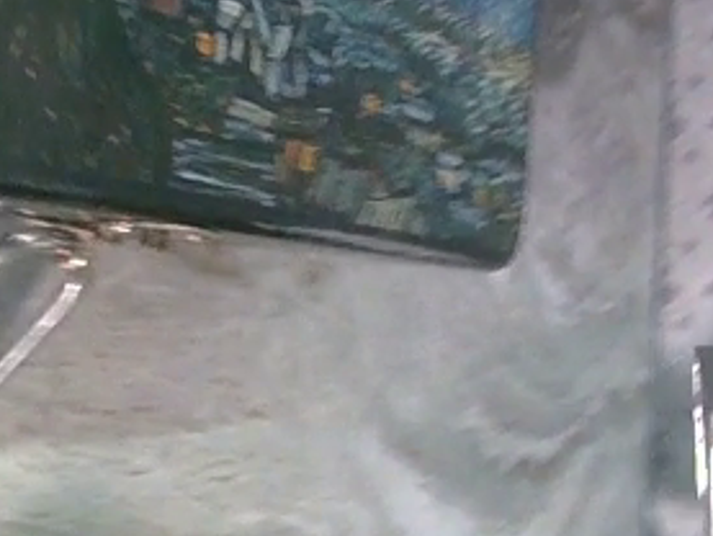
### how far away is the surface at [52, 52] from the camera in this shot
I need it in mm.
129mm.

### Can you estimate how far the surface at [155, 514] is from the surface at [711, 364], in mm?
151mm.

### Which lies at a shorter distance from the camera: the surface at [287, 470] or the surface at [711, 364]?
The surface at [711, 364].

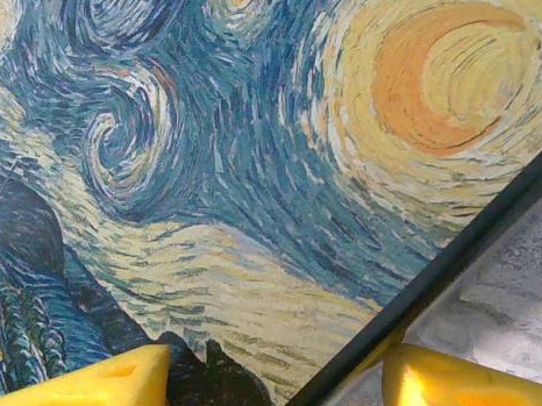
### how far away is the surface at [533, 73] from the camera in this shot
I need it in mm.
66mm.

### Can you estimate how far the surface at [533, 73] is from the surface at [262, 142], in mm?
47mm.

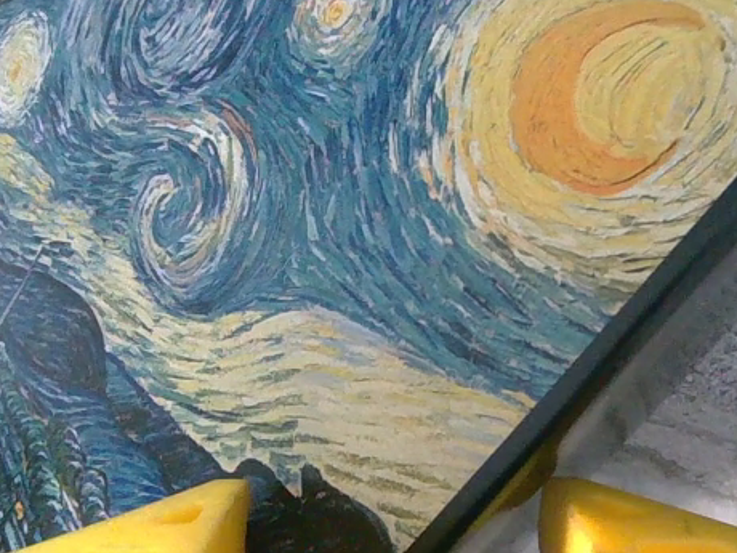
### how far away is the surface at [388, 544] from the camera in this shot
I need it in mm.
81mm.

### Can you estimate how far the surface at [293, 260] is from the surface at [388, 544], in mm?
43mm.

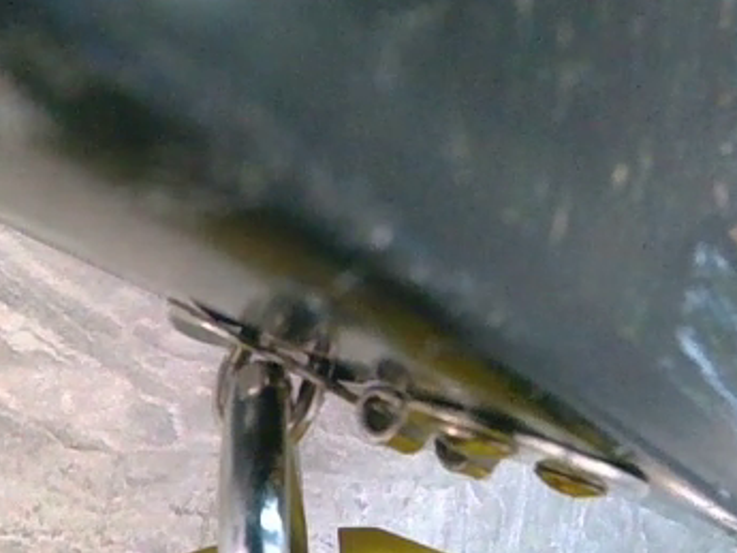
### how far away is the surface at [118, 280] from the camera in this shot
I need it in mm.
127mm.

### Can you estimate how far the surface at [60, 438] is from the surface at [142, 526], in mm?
27mm.

